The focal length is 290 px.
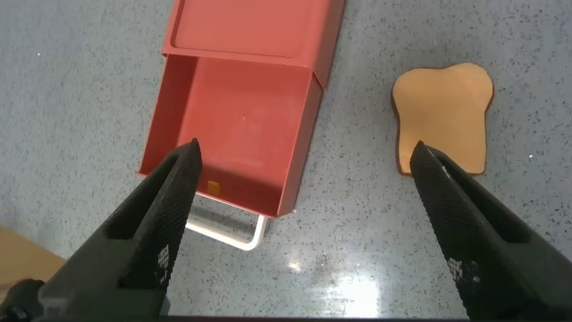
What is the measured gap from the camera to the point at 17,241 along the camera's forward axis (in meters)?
0.518

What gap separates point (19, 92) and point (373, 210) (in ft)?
2.235

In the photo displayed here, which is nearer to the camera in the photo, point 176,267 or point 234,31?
point 234,31

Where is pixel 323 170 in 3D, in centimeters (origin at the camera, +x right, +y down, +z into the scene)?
(4.9, 0.7, 35.7)

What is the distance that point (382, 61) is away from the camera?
0.347 m

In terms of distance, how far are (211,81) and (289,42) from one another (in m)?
0.156

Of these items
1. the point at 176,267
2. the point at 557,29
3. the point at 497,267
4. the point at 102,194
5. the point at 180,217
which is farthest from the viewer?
the point at 102,194

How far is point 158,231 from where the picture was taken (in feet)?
0.270

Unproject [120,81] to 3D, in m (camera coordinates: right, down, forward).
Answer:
(-0.270, -0.136, 0.476)

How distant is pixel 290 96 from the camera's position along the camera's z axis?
37.7 cm

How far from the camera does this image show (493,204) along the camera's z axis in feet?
0.282

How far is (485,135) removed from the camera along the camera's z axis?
305mm

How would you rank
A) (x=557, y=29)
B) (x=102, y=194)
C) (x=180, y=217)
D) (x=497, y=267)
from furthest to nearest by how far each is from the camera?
(x=102, y=194) → (x=557, y=29) → (x=180, y=217) → (x=497, y=267)

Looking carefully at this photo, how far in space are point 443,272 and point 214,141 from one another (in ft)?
1.057

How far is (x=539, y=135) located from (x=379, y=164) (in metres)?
0.158

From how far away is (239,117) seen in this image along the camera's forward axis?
39.9cm

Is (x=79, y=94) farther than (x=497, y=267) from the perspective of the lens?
Yes

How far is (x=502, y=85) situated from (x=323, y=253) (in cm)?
26.9

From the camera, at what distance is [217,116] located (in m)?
0.410

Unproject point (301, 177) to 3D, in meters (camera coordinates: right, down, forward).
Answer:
(0.022, 0.017, 0.364)

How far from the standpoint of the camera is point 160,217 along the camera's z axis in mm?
83

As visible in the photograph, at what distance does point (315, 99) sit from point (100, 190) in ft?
1.237

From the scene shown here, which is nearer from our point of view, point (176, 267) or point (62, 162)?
point (176, 267)
